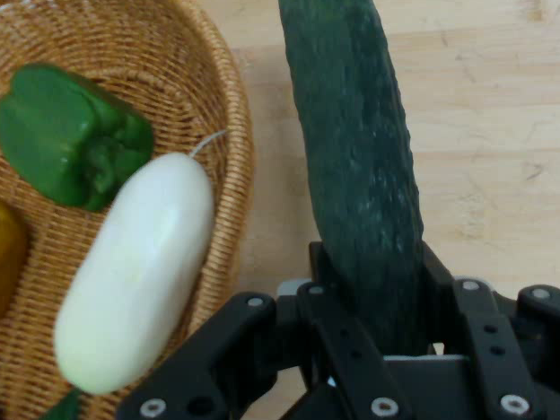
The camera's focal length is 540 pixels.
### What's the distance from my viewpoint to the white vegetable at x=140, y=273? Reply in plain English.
The depth of the white vegetable at x=140, y=273 is 11.1 in.

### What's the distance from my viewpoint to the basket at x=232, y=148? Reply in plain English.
The depth of the basket at x=232, y=148 is 10.7 in.

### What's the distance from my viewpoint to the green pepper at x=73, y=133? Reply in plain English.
The depth of the green pepper at x=73, y=133 is 11.6 in.

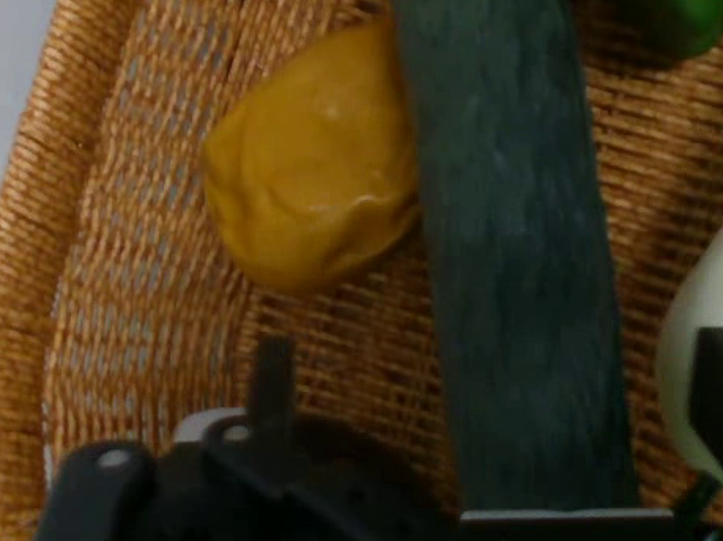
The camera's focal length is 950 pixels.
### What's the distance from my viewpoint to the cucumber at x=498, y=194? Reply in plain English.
The depth of the cucumber at x=498, y=194 is 7.3 in.

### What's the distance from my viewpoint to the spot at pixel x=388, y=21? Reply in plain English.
The depth of the spot at pixel x=388, y=21 is 8.9 in.

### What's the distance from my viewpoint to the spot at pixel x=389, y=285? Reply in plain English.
The depth of the spot at pixel x=389, y=285 is 11.0 in.

